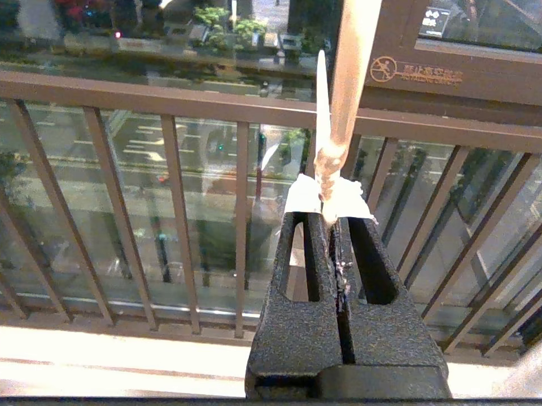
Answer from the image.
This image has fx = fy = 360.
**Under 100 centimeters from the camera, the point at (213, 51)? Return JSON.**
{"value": true}

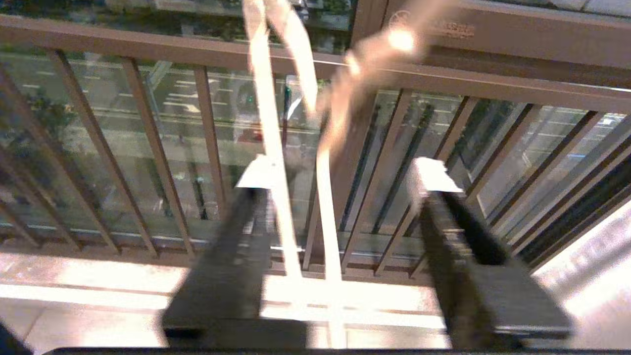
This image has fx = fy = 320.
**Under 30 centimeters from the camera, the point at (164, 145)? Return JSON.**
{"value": false}

